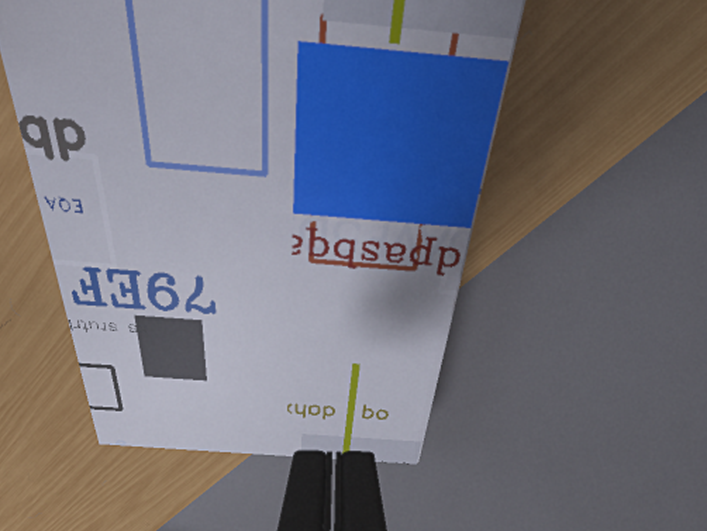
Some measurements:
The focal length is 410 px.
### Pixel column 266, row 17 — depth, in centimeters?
It's roughly 10.5cm from the lens.

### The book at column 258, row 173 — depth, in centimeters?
It's roughly 12.0cm from the lens.

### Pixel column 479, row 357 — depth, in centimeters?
It's roughly 17.6cm from the lens.

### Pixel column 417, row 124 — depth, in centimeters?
It's roughly 11.6cm from the lens.

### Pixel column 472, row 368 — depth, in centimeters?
It's roughly 17.8cm from the lens.

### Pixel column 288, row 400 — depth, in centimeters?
It's roughly 15.5cm from the lens.

